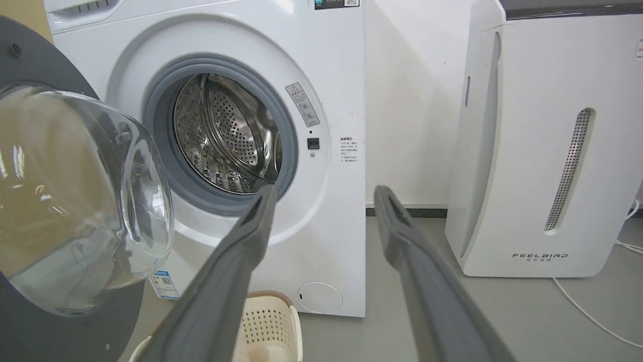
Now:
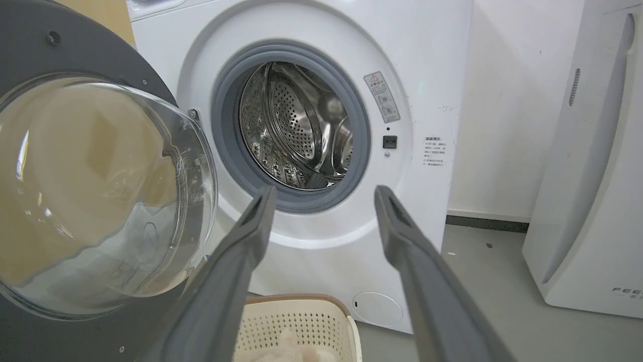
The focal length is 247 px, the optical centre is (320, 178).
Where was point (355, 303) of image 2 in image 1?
[300, 296]
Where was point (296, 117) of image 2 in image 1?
[237, 126]
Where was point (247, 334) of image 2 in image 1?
hidden
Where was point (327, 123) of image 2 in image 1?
[268, 131]
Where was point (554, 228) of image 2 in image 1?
[463, 210]
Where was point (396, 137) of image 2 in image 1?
[318, 139]
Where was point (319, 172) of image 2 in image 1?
[263, 177]
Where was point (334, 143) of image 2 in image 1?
[275, 148]
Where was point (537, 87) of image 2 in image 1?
[444, 93]
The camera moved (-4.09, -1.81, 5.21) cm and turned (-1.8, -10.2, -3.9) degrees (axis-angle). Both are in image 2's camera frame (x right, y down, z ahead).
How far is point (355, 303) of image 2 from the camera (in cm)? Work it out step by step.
Match in image 1: (300, 296)
Lens distortion: small
Corrected for the turn = (300, 296) rotated by (1.8, 10.2, 3.9) degrees = (336, 286)
Disparity in x = 336 - 355 = -19 px
Pixels from centre = 336 - 320 = 16 px
Depth = (focal length * move right - pixels from centre * move ahead) / disparity = (247 * (-4.09) - 16 * 5.21) / (-19) = (-1010.23 - 83.36) / (-19) = -1093.59 / (-19) = 57.6 cm
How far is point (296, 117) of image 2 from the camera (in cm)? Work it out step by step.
Match in image 1: (237, 126)
Lens distortion: small
Corrected for the turn = (237, 126) rotated by (1.8, 10.2, 3.9) degrees = (287, 116)
Disparity in x = 287 - 296 = -9 px, too small to triangulate
Depth: about 85.9 cm
